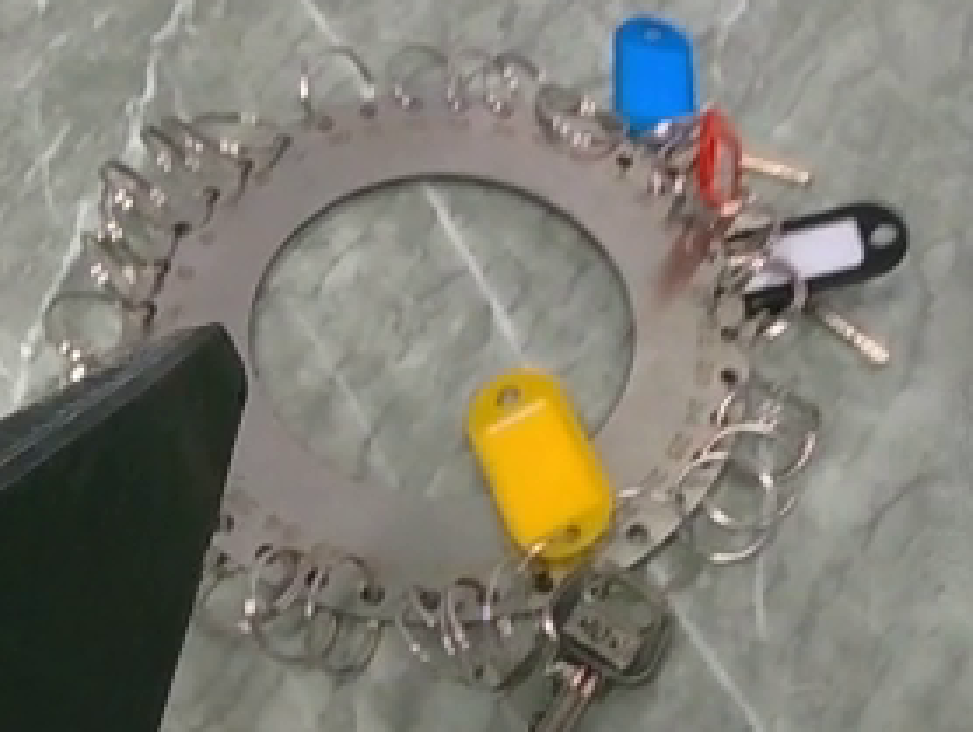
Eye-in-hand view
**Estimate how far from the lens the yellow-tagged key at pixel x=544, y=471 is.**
approx. 284 mm

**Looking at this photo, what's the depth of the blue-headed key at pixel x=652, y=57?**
approx. 378 mm

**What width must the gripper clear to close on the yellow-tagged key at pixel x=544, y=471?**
approx. 22 mm

